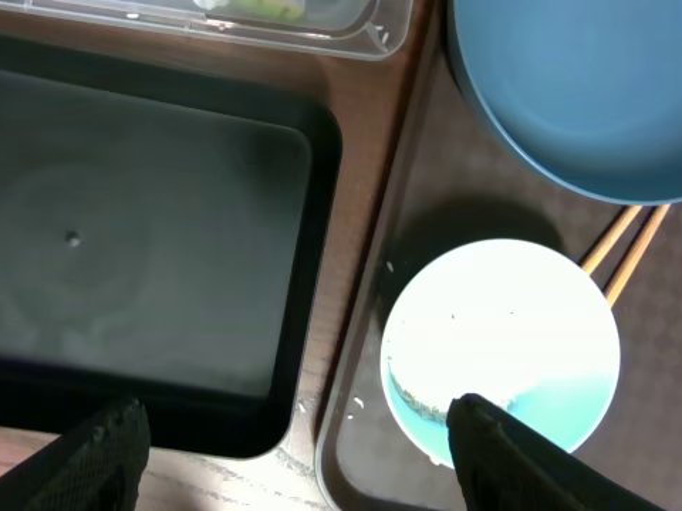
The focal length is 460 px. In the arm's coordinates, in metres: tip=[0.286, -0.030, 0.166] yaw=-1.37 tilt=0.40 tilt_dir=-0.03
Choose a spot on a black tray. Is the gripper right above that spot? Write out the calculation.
Black tray: pixel (84, 203)
Where the gripper would land: (263, 293)
Gap right in the picture ≈ -0.103 m
Gap up in the picture ≈ 0.052 m
Picture right, in the arm's axes = (cos(yaw), sin(yaw)) = (cos(-1.37), sin(-1.37)) = (0.199, -0.980)
Picture up, in the arm's axes = (-sin(yaw), cos(yaw)) = (0.980, 0.199)
Move = gap right × picture right + gap up × picture up = -0.103 × (0.199, -0.980) + 0.052 × (0.980, 0.199) = (0.030, 0.111) m
New position = tip + move = (0.286, -0.030) + (0.030, 0.111) = (0.316, 0.081) m
Length of the move = √(0.030² + 0.111²) = 0.115 m
Lined up (within 0.02 m)? 0.115 ≥ 0.02, so no
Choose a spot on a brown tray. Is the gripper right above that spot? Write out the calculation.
Brown tray: pixel (466, 196)
Where the gripper would land: (263, 293)
Gap right in the picture ≈ 0.120 m
Gap up in the picture ≈ 0.058 m
Picture right, in the arm's axes = (cos(yaw), sin(yaw)) = (cos(-1.37), sin(-1.37)) = (0.199, -0.980)
Picture up, in the arm's axes = (-sin(yaw), cos(yaw)) = (0.980, 0.199)
Move = gap right × picture right + gap up × picture up = 0.120 × (0.199, -0.980) + 0.058 × (0.980, 0.199) = (0.081, -0.106) m
New position = tip + move = (0.286, -0.030) + (0.081, -0.106) = (0.367, -0.136) m
Length of the move = √(0.081² + (-0.106)²) = 0.133 m
Lined up (within 0.02 m)? 0.133 ≥ 0.02, so no
